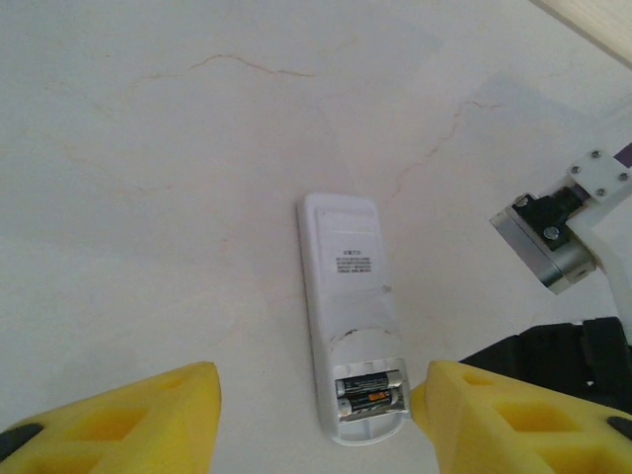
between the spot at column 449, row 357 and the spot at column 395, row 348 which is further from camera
the spot at column 449, row 357
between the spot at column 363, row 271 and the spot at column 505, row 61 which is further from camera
the spot at column 505, row 61
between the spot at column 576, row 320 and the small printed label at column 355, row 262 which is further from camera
the spot at column 576, row 320
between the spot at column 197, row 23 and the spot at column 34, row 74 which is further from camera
the spot at column 197, row 23
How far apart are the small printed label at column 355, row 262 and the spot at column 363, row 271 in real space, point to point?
8 millimetres
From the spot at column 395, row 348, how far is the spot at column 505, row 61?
378 millimetres
